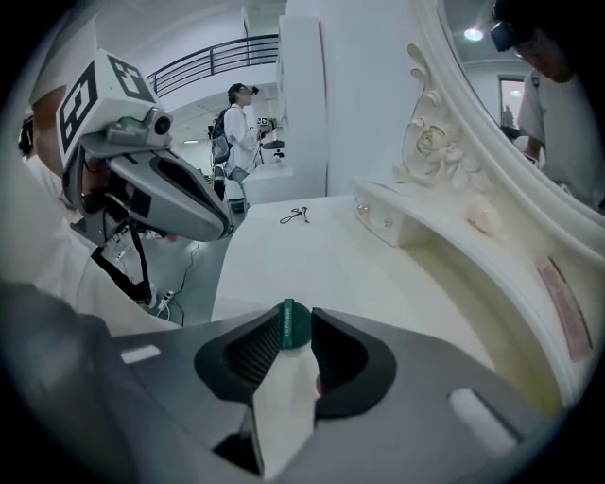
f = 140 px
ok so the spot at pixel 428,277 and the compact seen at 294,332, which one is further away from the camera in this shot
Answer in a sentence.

The spot at pixel 428,277 is further away.

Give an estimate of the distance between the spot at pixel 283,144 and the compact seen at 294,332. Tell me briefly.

About 2.490 meters apart.

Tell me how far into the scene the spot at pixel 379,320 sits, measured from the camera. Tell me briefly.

About 0.137 meters.

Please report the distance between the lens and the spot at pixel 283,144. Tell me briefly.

2.018 meters, roughly.

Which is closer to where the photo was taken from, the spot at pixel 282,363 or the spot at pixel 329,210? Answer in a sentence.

The closer one is the spot at pixel 282,363.

